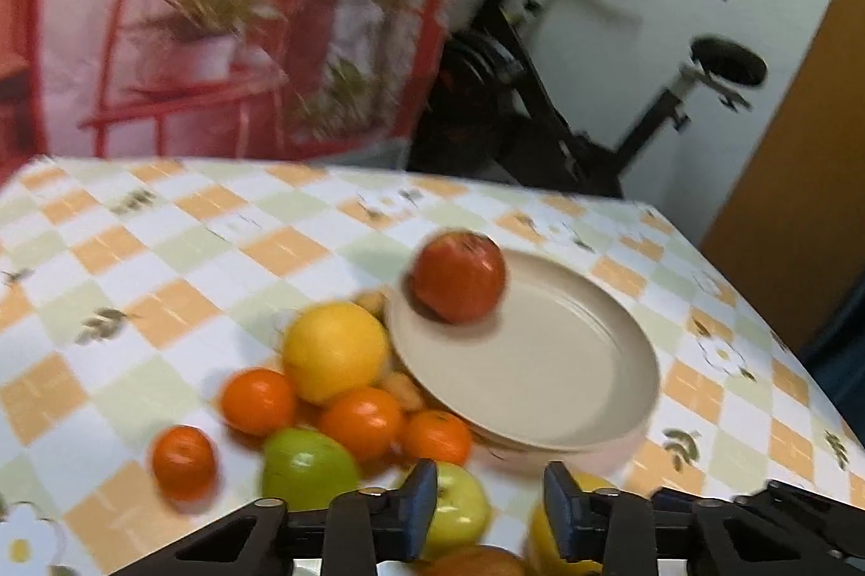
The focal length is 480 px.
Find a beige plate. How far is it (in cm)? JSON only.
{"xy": [562, 375], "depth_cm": 32.7}
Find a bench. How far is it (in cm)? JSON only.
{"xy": [181, 286], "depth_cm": 28.1}
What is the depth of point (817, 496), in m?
0.201
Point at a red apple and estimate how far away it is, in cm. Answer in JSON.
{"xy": [458, 277], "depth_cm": 29.7}
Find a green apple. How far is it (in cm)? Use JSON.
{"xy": [457, 511], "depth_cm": 18.6}
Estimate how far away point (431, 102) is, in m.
1.289
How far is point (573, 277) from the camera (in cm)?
38.5
